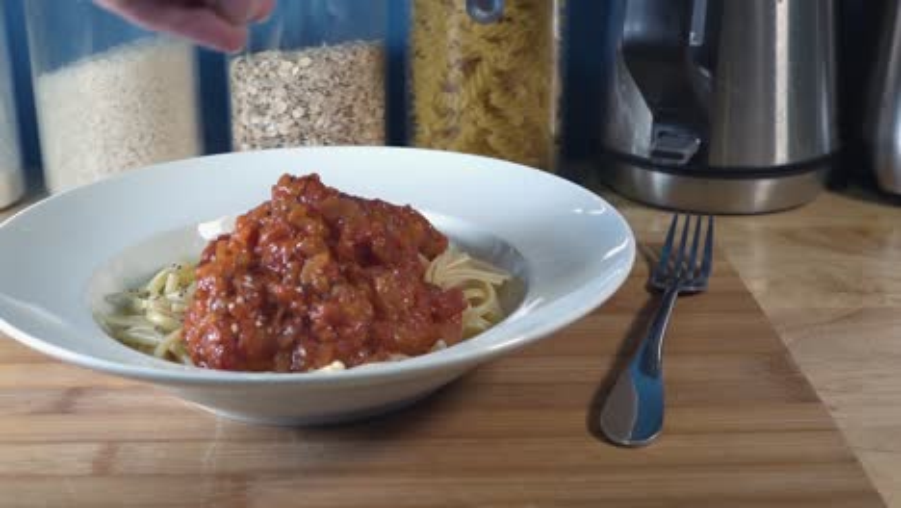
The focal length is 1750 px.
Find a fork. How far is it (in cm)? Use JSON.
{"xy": [645, 364], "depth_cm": 67.9}
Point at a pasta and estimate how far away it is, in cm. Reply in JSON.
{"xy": [180, 285], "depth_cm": 73.2}
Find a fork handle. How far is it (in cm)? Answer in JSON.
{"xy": [640, 387], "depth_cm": 66.2}
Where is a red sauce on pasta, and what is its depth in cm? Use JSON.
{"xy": [318, 285], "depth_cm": 66.2}
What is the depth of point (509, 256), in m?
0.741
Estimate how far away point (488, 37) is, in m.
0.896
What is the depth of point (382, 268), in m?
0.687
